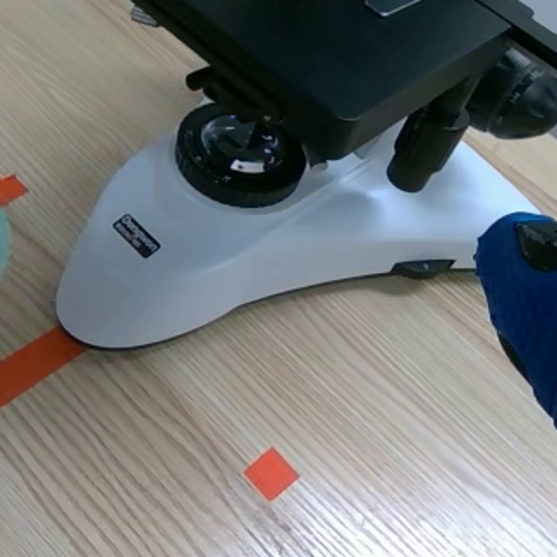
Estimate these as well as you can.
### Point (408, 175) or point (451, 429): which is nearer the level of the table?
Point (451, 429).

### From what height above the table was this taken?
Approximately 12.2 inches.

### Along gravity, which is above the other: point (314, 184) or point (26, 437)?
Point (314, 184).

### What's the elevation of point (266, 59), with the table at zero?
Approximately 7.3 inches.

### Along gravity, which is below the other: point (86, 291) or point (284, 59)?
Point (86, 291).

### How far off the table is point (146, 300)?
Approximately 1.7 inches.

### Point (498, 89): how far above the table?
Approximately 5.8 inches.

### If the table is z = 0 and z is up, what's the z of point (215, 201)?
Approximately 2.9 inches.

